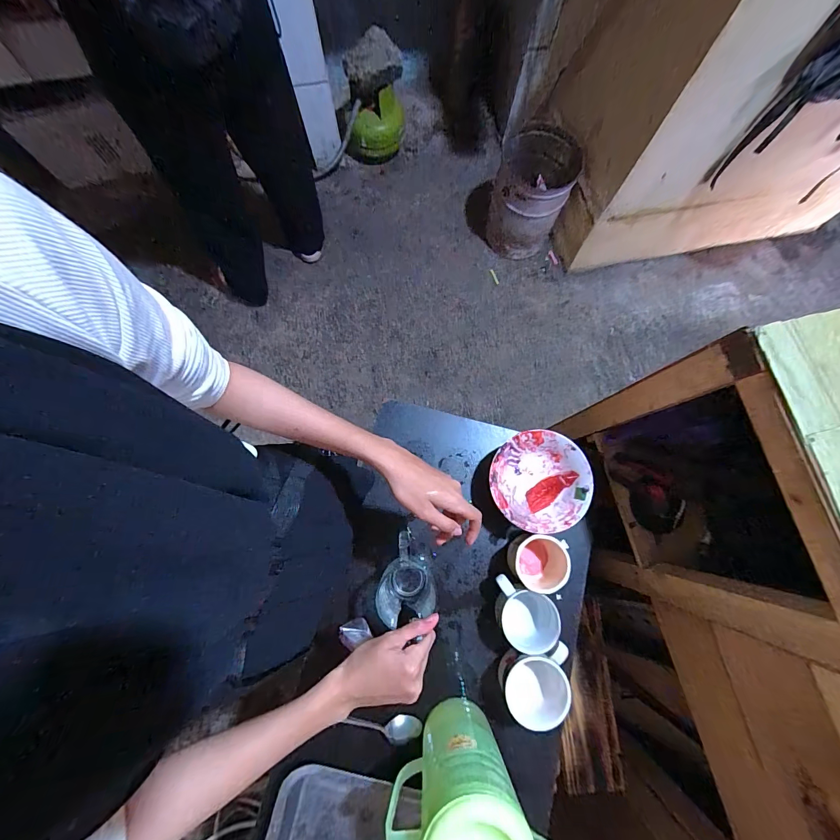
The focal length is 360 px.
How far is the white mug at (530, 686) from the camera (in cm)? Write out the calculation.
Opposite edges: (535, 655), (535, 732)
Actual size ≈ 11.0 cm
Size in pixels = 732 − 655 = 77 px
Distance from the camera = focal length × actual size ÷ size in pixels = 360 × 11.0 ÷ 77 = 51.4 cm
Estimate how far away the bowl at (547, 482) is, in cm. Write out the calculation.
Opposite edges: (488, 482), (593, 482)
Actual size ≈ 16.7 cm
Size in pixels = 593 − 488 = 105 px
Distance from the camera = focal length × actual size ÷ size in pixels = 360 × 16.7 ÷ 105 = 57.3 cm
